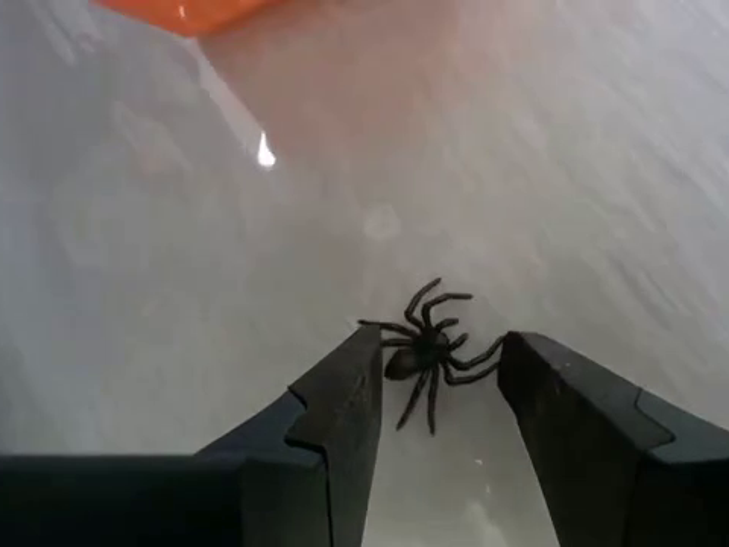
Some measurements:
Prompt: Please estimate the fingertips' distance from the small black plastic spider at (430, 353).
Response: 7 millimetres

